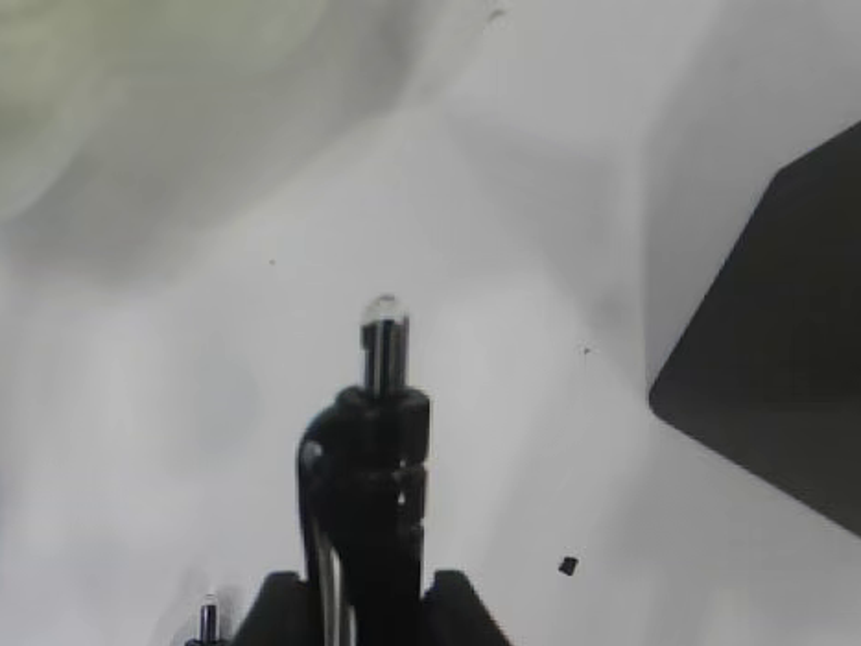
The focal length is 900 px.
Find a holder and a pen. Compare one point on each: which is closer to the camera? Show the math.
Holder: at (826, 353), depth: about 15.2 cm
Pen: at (375, 480), depth: about 10.0 cm
Compare the depths: 10.0 < 15.2
Closer to the camera: pen
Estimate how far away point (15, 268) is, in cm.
23.6
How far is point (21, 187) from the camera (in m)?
0.236
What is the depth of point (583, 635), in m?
0.235
